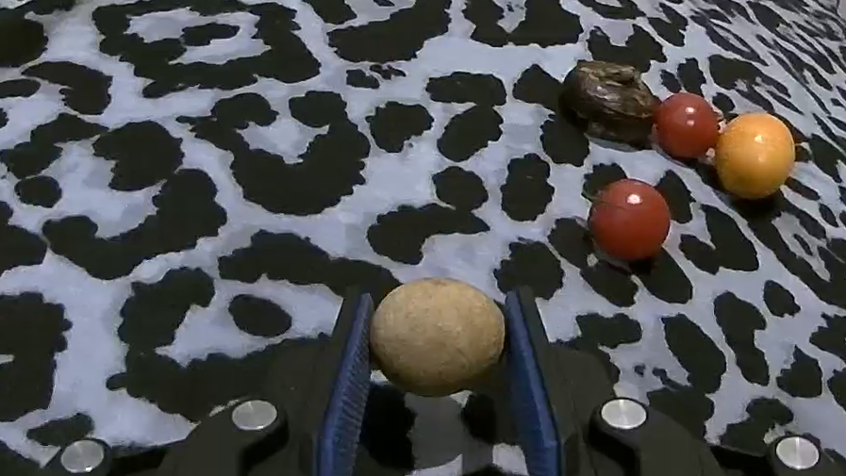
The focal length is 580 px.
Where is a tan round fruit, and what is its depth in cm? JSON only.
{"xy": [436, 332], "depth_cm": 10.9}
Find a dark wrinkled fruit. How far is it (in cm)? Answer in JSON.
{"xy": [609, 98], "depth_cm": 23.1}
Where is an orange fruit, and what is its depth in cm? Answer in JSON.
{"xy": [755, 149], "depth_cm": 21.9}
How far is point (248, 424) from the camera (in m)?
0.07
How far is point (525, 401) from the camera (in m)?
0.09
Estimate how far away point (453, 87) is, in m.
0.24
